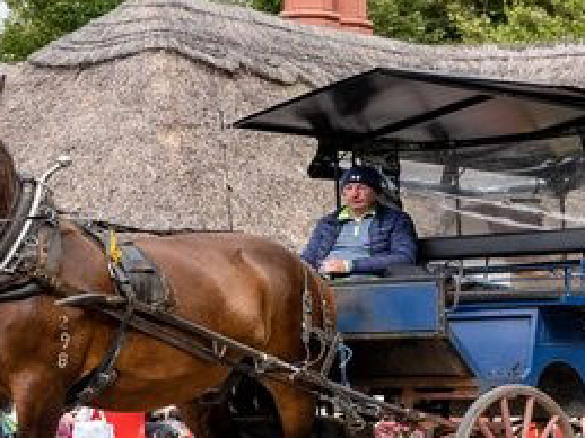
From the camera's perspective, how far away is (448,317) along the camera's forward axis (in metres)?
12.9

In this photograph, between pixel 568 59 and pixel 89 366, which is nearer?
pixel 89 366

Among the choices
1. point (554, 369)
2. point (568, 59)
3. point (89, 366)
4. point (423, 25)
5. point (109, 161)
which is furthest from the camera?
point (423, 25)

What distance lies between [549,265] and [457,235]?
0.87 m

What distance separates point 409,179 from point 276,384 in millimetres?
2652

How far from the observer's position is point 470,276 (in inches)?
548

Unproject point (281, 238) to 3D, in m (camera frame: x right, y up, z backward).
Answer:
(-0.12, -0.21, -24.25)

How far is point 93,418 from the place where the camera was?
21465mm

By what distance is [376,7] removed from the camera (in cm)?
5202

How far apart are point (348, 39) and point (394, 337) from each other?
18974mm

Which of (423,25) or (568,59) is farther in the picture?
(423,25)

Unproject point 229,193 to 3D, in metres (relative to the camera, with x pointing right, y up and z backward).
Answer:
(-0.66, 0.27, -23.48)

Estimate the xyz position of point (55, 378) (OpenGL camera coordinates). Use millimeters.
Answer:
(-1173, -788, -11055)

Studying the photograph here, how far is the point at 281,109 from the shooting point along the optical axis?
1386cm

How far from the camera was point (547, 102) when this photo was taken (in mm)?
12995

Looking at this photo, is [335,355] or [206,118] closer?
[335,355]

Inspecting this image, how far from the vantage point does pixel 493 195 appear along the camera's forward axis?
46.8ft

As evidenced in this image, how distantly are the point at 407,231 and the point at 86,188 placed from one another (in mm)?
11126

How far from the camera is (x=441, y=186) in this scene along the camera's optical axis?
14.5 meters

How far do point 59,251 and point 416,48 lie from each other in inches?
899

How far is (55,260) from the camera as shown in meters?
11.2

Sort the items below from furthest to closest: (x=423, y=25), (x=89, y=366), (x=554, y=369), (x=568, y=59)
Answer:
(x=423, y=25)
(x=568, y=59)
(x=554, y=369)
(x=89, y=366)

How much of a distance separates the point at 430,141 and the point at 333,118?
68 centimetres
